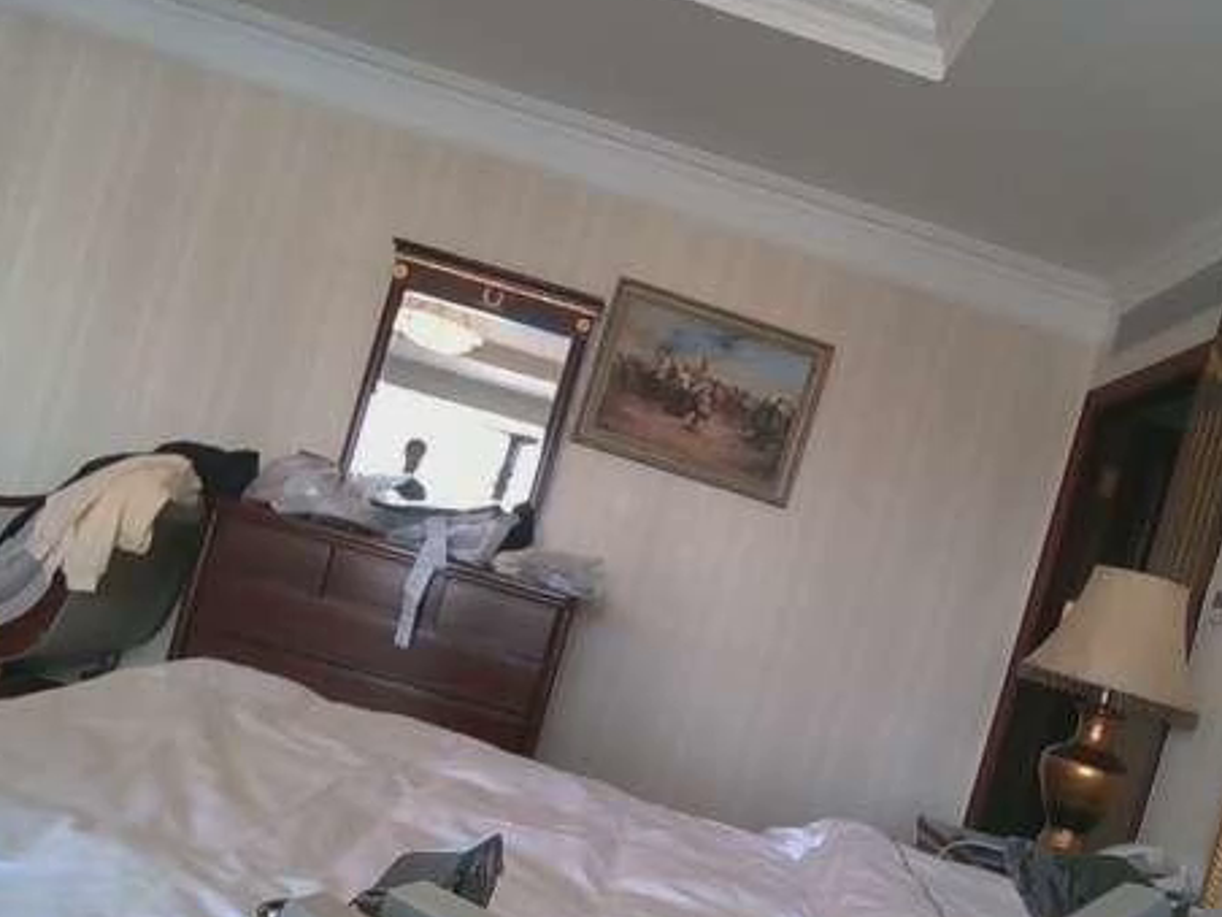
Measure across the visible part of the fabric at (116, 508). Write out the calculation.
True size ≈ 47.6 cm
Endpoints: (43, 565), (182, 457)
Apparent size = √((182 - 43)² + (565 - 457)²) = 176 px
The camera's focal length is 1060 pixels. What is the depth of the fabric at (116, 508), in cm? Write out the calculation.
Distance from the camera = focal length × true size / apparent size = 1060 × 47.6 / 176 = 286.7 cm
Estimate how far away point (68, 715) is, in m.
1.294
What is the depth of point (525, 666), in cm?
332.2
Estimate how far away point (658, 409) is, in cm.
381.1
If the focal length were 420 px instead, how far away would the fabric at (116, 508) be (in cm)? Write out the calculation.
Distance from the camera = focal length × true size / apparent size = 420 × 47.6 / 176 = 113.6 cm
